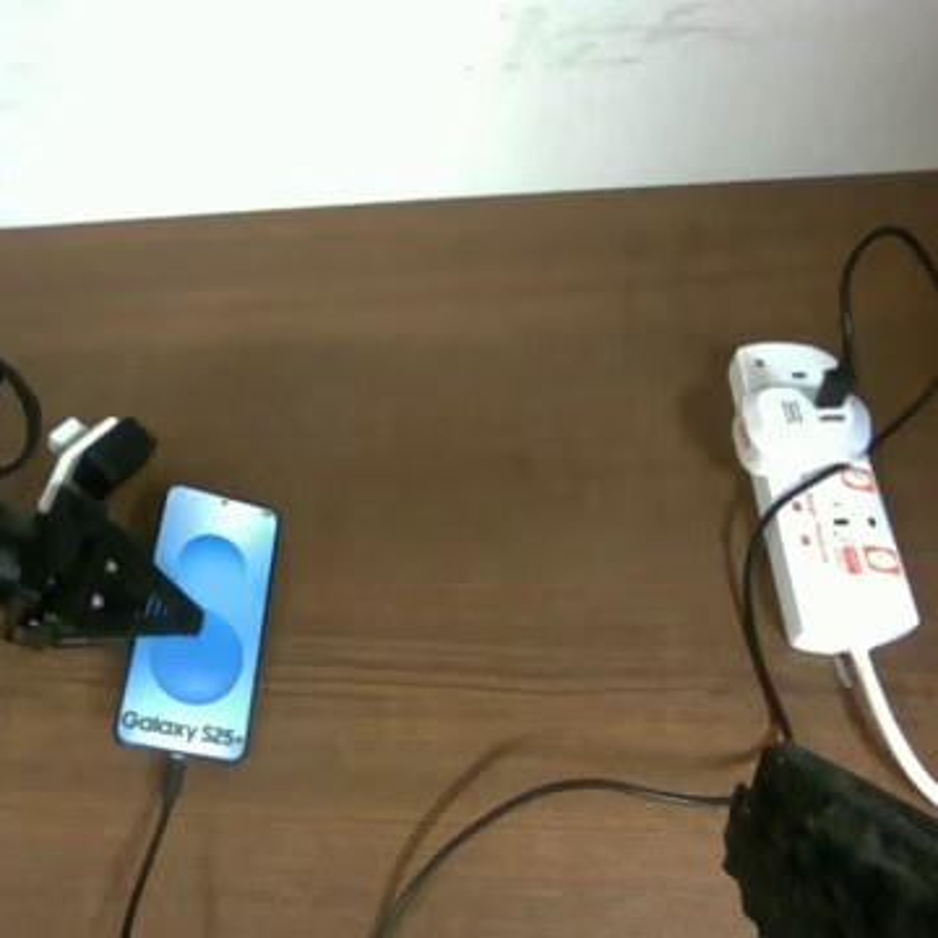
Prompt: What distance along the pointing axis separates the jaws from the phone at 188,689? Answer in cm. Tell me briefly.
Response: 31.1 cm forward.

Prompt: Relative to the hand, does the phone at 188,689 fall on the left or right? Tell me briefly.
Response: From what I can see, left.

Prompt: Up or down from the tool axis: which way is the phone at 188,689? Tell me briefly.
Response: The gripper should go down.

